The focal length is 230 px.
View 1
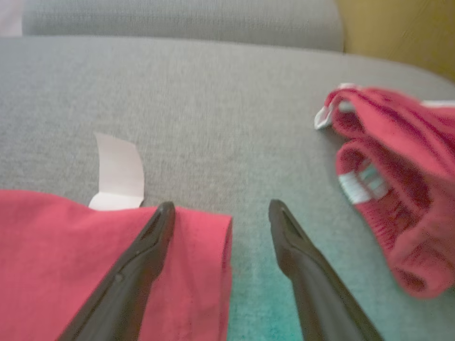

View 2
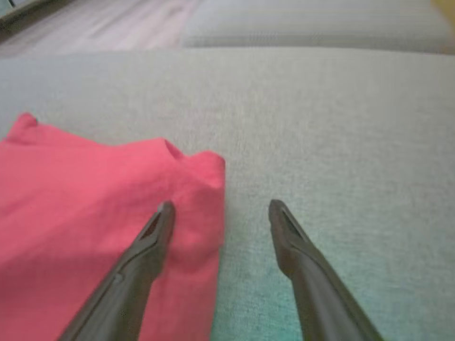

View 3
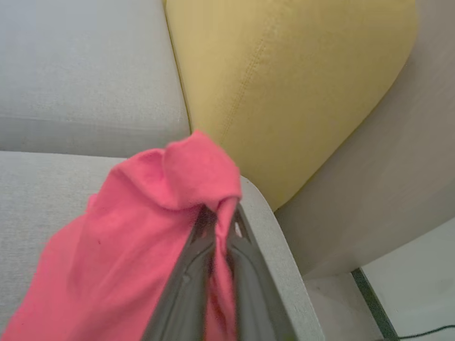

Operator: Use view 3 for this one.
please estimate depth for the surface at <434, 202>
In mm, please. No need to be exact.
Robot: 424 millimeters, roughly.
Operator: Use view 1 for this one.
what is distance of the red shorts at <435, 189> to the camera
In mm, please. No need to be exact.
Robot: Roughly 90 millimeters.
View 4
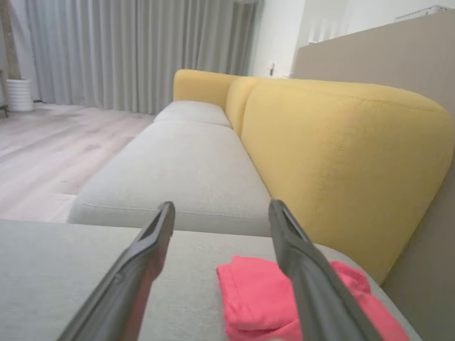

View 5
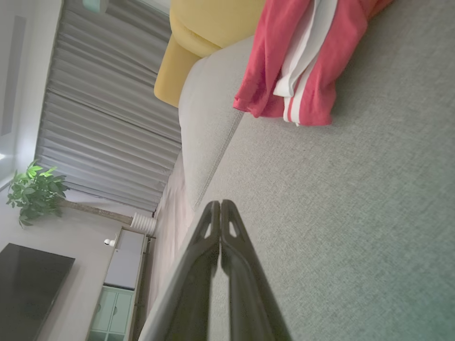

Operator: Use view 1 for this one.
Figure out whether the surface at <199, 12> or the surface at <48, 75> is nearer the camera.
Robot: The surface at <48, 75> is nearer the lens.
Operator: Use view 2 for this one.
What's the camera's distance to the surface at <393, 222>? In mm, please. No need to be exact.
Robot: It's about 139 millimeters away.
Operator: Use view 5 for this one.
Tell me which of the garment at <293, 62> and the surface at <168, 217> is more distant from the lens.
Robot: The surface at <168, 217> is more distant.
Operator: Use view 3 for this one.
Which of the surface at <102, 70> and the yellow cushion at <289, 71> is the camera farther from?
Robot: That's the surface at <102, 70>.
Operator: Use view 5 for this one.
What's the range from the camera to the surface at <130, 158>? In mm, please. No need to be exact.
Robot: Approximately 3803 millimeters.
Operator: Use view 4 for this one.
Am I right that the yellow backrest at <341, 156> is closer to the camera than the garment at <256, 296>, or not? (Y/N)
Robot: N
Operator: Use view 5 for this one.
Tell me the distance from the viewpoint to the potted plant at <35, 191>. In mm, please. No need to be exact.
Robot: 2799 millimeters.
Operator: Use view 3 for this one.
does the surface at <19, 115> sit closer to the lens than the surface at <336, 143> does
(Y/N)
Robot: Y
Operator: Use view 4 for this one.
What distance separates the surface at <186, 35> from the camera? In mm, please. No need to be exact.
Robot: 3237 millimeters or so.
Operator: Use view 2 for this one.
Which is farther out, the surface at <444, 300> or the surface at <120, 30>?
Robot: The surface at <120, 30> sits farther back.
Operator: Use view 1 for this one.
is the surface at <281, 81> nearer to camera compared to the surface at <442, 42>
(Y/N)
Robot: Y
